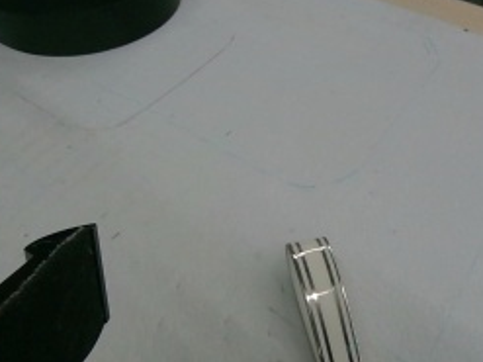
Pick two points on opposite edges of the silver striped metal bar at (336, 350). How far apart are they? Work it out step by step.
Physical span ≈ 1.8 cm
Opposite edges: (312, 357), (356, 345)
Span in the image = √((356 − 312)² + (357 − 345)²) = 46 px
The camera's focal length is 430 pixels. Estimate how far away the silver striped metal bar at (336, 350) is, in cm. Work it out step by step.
Distance from the camera = focal length × physical span ÷ span in the image = 430 × 1.8 ÷ 46 = 16.8 cm
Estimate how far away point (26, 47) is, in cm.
29.1
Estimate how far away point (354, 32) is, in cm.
30.9
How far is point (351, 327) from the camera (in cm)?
17.6
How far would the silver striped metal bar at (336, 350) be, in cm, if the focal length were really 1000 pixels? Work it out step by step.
Distance from the camera = focal length × physical span ÷ span in the image = 1000 × 1.8 ÷ 46 = 39.1 cm
